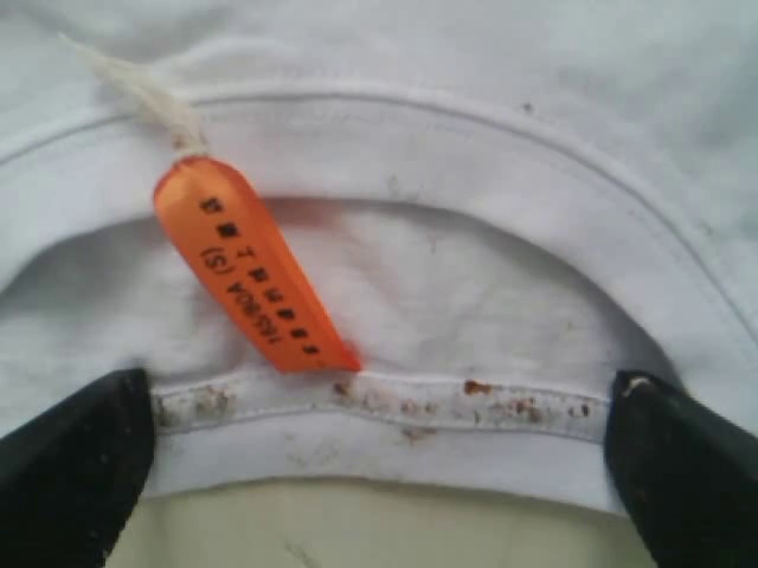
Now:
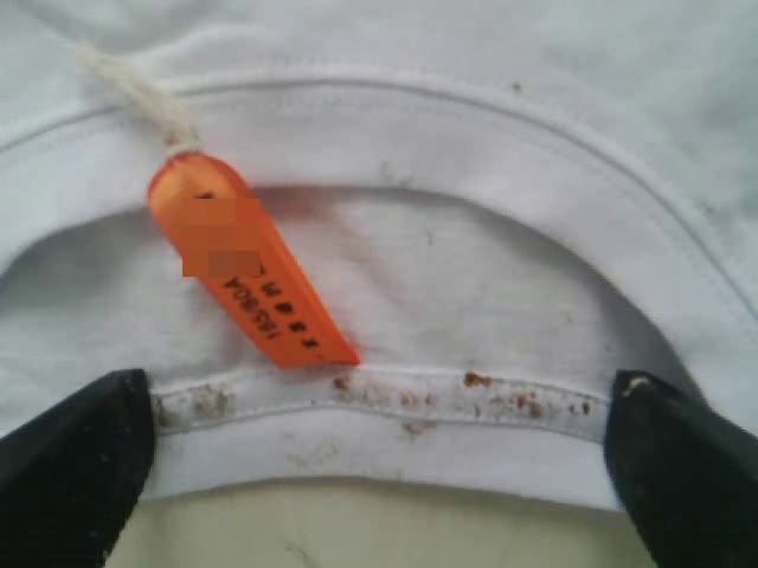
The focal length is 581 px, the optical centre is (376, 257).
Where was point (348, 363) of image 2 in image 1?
[349, 370]
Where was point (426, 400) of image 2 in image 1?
[426, 408]
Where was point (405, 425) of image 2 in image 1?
[405, 431]
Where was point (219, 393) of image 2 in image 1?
[220, 394]
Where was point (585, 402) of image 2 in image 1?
[585, 405]
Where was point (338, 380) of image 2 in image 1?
[338, 385]
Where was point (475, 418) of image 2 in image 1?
[475, 424]
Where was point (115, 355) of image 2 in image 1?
[117, 360]
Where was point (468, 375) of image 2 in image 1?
[468, 384]
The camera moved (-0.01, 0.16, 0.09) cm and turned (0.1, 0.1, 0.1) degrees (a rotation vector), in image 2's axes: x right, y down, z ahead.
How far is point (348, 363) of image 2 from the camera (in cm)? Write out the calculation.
In image 1: (349, 370)
Lens distortion: small
Without the rotation = (349, 370) rotated by (-0.1, -0.1, -0.1) degrees = (348, 371)
Disparity in y = 371 - 363 = 8 px, too small to triangulate
Depth ~ 12.2 cm
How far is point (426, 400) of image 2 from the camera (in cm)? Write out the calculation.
In image 1: (426, 408)
Lens distortion: small
Without the rotation = (426, 408) rotated by (-0.1, -0.1, -0.1) degrees = (425, 409)
Disparity in y = 409 - 400 = 9 px, too small to triangulate
Depth ~ 12.4 cm
